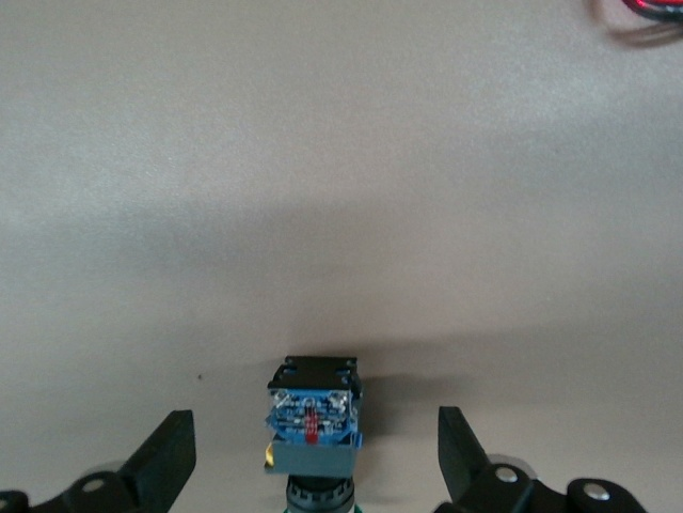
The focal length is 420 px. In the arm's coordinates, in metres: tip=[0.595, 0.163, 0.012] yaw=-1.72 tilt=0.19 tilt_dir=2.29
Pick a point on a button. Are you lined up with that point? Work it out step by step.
Button: at (312, 418)
Going straight down, the gripper lands at: (318, 417)
Gap right in the image ≈ -0.002 m
Gap up in the image ≈ 0.003 m
Image right, in the arm's axes = (cos(yaw), sin(yaw)) = (cos(-1.72), sin(-1.72)) = (-0.149, -0.989)
Image up, in the arm's axes = (-sin(yaw), cos(yaw)) = (0.989, -0.149)
Move = gap right × image right + gap up × image up = -0.002 × (-0.149, -0.989) + 0.003 × (0.989, -0.149) = (0.003, 0.002) m
Goal = tip + move = (0.595, 0.163) + (0.003, 0.002) = (0.598, 0.165) m
Distance to move = √(0.003² + 0.002²) = 0.004 m
Lined up (within 0.02 m)? 0.004 < 0.02, so yes
